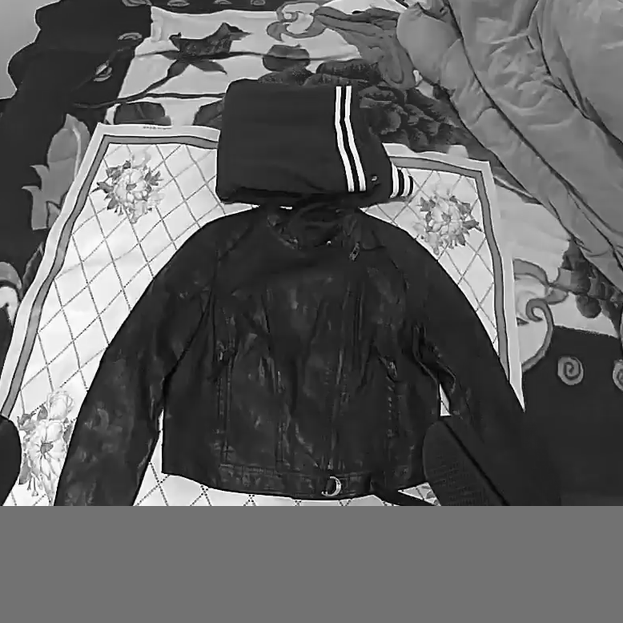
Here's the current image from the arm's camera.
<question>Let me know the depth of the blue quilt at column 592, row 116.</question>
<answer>0.889 m.</answer>
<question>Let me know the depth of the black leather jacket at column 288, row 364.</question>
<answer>0.708 m.</answer>
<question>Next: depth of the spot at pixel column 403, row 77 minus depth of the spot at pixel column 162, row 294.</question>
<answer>0.391 m.</answer>
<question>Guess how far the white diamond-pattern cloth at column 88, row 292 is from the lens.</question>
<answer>0.761 m.</answer>
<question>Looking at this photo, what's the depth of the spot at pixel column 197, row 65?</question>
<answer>1.113 m.</answer>
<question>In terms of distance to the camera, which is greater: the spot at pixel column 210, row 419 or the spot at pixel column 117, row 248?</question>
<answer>The spot at pixel column 117, row 248.</answer>
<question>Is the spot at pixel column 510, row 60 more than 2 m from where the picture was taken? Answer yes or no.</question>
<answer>No.</answer>
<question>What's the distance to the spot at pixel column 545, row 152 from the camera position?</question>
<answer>0.948 m.</answer>
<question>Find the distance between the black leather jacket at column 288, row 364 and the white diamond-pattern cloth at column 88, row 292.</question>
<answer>0.360 m.</answer>
